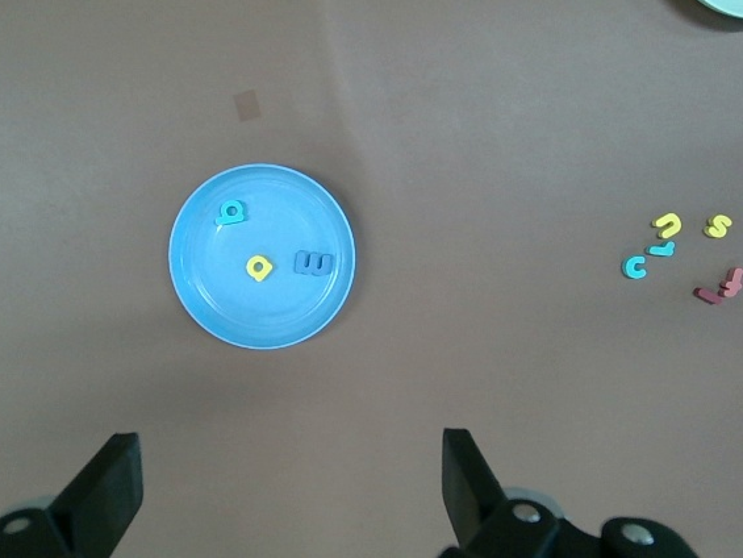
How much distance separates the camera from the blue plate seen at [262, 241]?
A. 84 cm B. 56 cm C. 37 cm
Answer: B
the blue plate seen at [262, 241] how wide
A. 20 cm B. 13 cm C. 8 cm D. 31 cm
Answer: A
